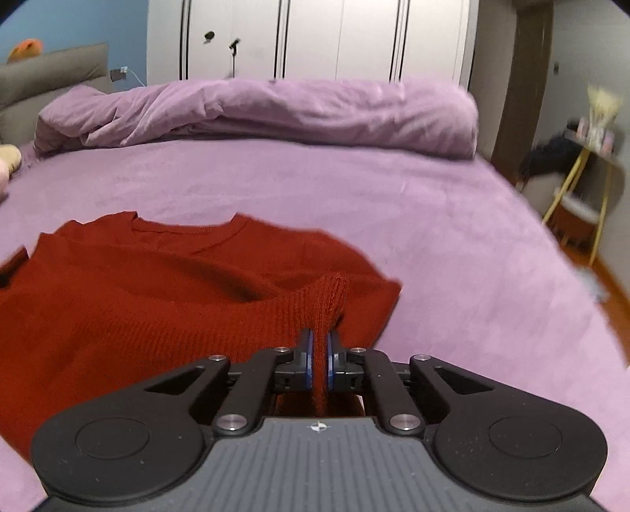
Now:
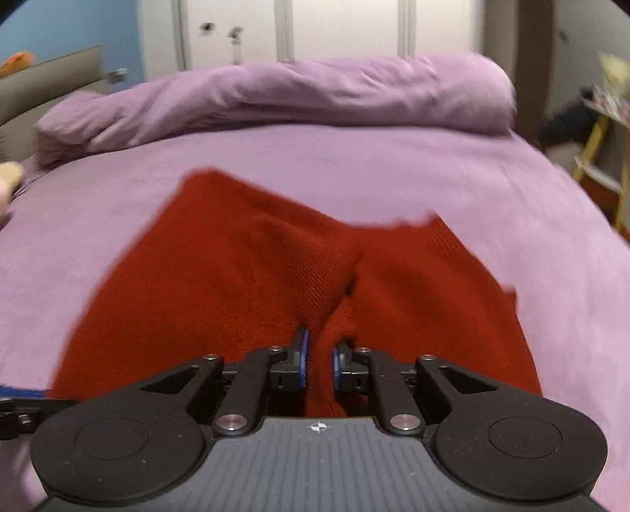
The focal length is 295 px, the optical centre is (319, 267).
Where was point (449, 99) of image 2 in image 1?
[410, 123]
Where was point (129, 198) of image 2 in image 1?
[113, 192]
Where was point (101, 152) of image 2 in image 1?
[95, 147]
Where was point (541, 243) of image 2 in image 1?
[453, 253]
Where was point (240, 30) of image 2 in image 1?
[238, 41]
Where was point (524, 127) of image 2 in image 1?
[509, 158]
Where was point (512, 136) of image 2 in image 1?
[474, 161]
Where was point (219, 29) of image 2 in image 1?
[220, 39]
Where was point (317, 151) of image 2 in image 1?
[275, 165]
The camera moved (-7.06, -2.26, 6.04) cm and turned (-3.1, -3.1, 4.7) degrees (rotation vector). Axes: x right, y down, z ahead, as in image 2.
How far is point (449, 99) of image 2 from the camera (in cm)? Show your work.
In image 1: (410, 123)
Lens distortion: too large to triangulate
Estimated depth ≈ 55.0 cm
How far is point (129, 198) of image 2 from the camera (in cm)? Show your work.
In image 1: (113, 192)
Lens distortion: too large to triangulate
Estimated depth ≈ 40.2 cm
